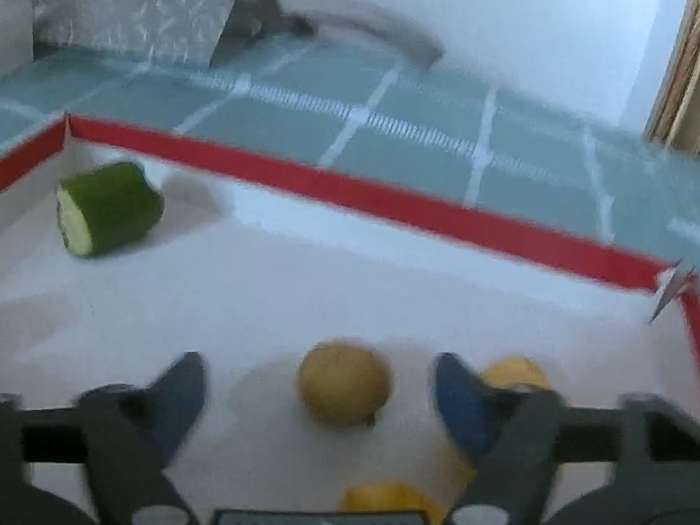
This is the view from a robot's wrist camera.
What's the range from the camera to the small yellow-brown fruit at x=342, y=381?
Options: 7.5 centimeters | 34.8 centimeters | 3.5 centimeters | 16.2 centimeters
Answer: 16.2 centimeters
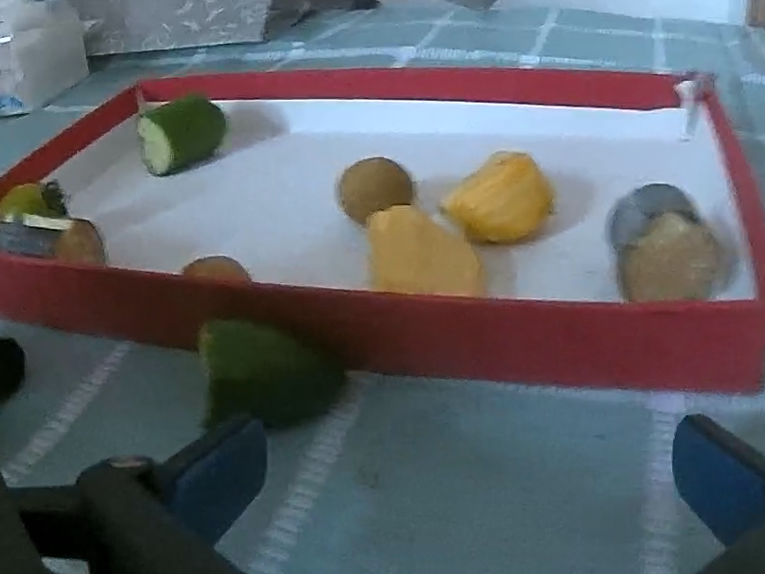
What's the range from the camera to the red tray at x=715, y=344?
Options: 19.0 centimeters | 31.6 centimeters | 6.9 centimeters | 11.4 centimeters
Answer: 19.0 centimeters
